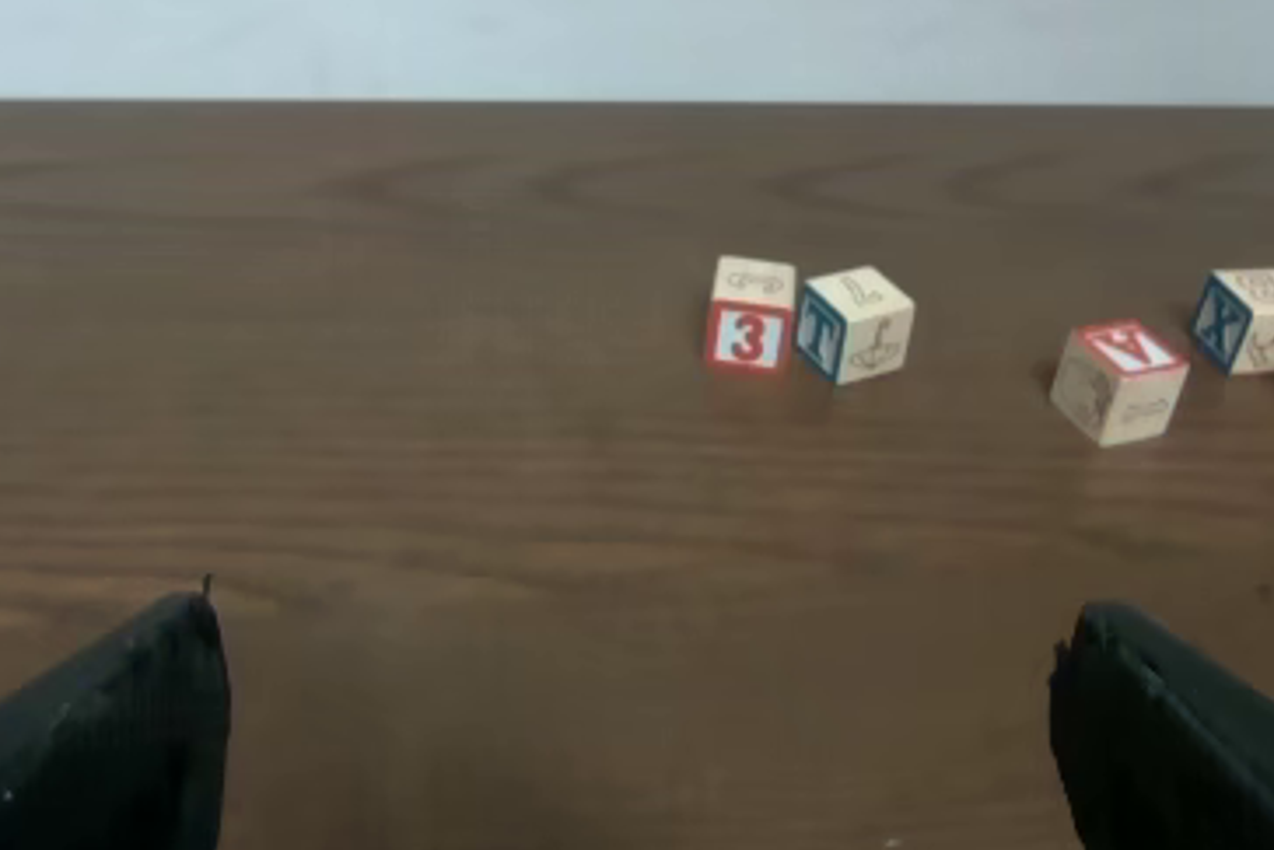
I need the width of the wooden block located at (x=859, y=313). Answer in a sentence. The wooden block located at (x=859, y=313) is approximately 4.0cm in width.
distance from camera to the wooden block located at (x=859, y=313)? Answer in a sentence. The range from the camera to the wooden block located at (x=859, y=313) is 40.1cm.
